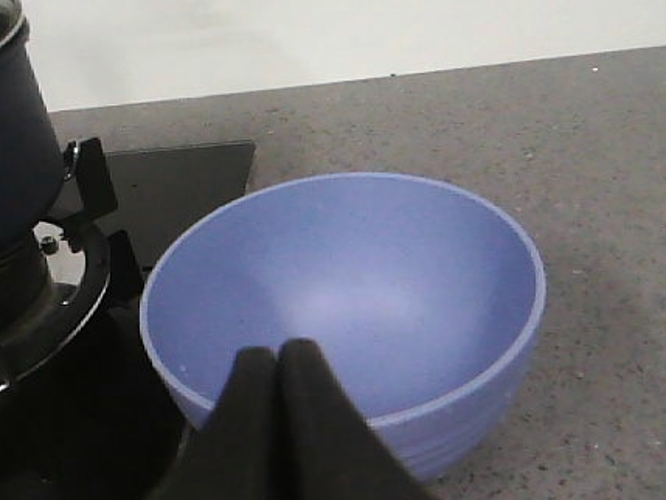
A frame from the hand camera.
Q1. What distance is the surface at x=407, y=274 from the camera at in m?
A1. Estimated at 0.356 m.

Q2. Which would the camera see as farther away: the surface at x=0, y=280 or the surface at x=101, y=132?
A2. It's the surface at x=101, y=132.

Q3. From this vantage point, how far off is the surface at x=388, y=378 in m?
A3. Close to 0.339 m.

Q4. Where along the depth axis is the surface at x=550, y=16, counting from the camera in m?
A4. 0.608 m from the camera.

Q5. In three-dimensional space, how far apart are the surface at x=550, y=16 and the surface at x=648, y=115 in m?
A5. Looks like 0.138 m.

Q6. What depth does the camera see the surface at x=648, y=115 at in m?
A6. Somewhere near 0.515 m.

Q7. From the camera, how far is the surface at x=308, y=25 in m?
A7. Somewhere near 0.602 m.

